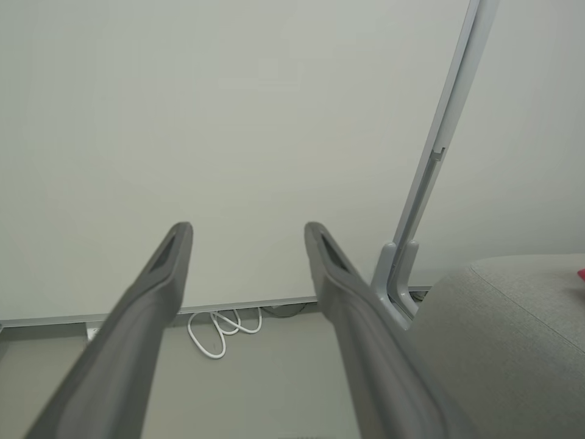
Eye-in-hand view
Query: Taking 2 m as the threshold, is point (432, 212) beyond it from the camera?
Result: no
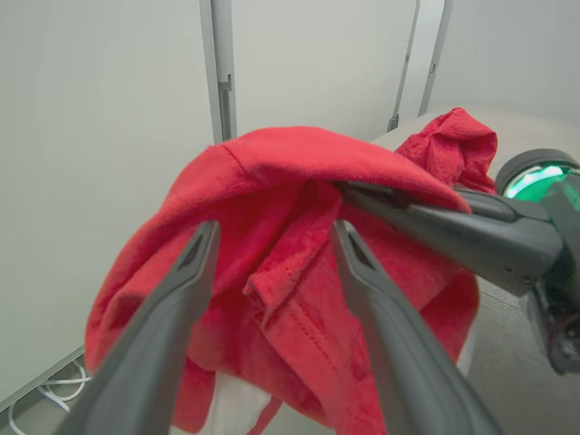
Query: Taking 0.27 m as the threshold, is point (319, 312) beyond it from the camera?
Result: no
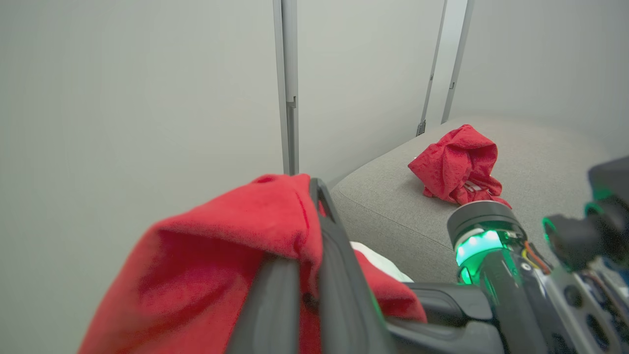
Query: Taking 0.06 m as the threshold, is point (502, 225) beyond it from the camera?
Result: yes
